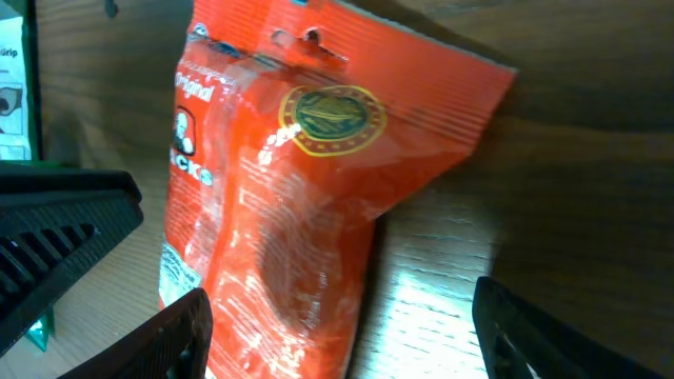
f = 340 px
Using pixel coordinates with the origin at the top-left corner, does the red snack packet at (321, 125) have a smaller x value than the white barcode label at (179, 278)?
(A) yes (B) no
Answer: B
Which would be the incorrect pick if the instruction was 'take the one on the left in this view', the white barcode label at (179, 278) or the red snack packet at (321, 125)?
(A) the red snack packet (B) the white barcode label
Answer: A
